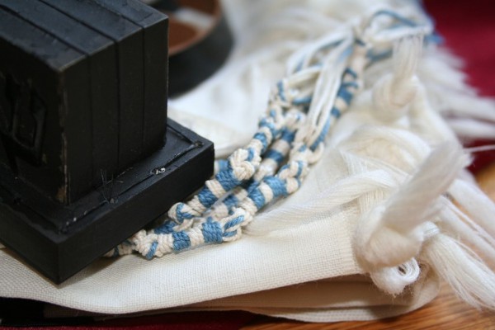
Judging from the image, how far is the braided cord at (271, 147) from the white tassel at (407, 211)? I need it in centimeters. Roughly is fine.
7

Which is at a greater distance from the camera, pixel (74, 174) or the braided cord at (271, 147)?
braided cord at (271, 147)

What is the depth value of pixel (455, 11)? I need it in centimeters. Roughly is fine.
49

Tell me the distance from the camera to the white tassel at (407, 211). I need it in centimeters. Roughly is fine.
30

